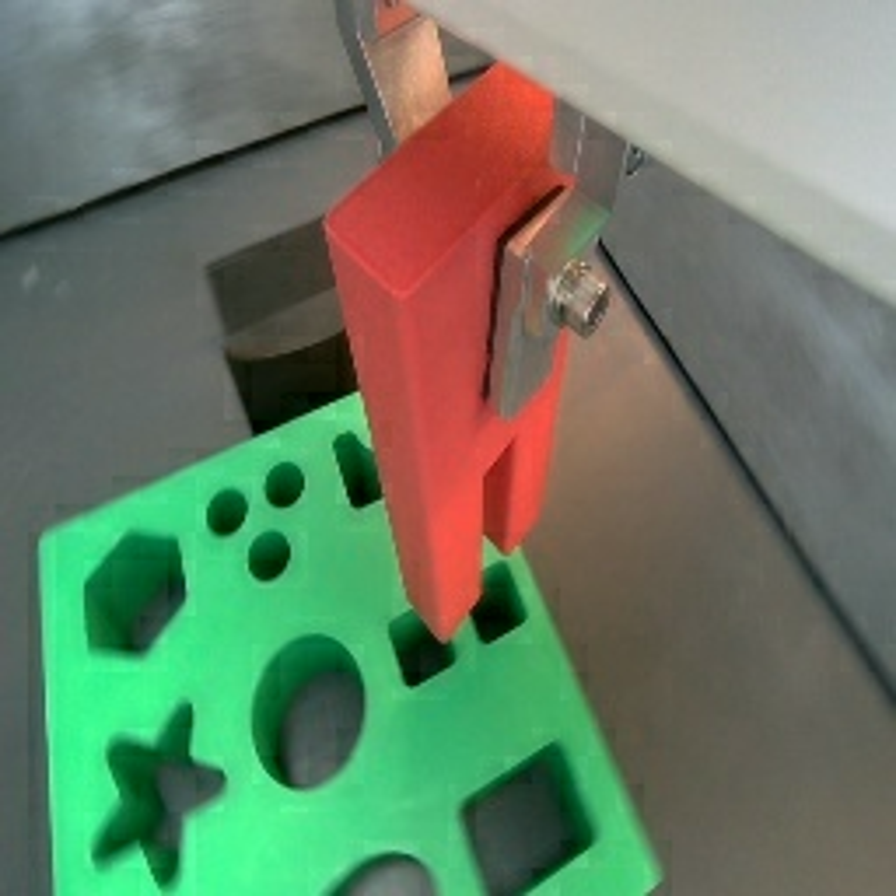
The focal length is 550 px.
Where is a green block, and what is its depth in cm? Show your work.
Position in the image: (187, 617)
Edges: (47, 645), (558, 645)
Size in the image = 558 - 47 = 511 px
Physical size ≈ 24.4 cm
Distance from the camera = focal length · physical size / size in the image = 550 · 24.4 / 511 = 26.3 cm
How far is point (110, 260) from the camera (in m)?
0.427
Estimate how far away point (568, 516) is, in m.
0.342
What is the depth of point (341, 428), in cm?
31.0
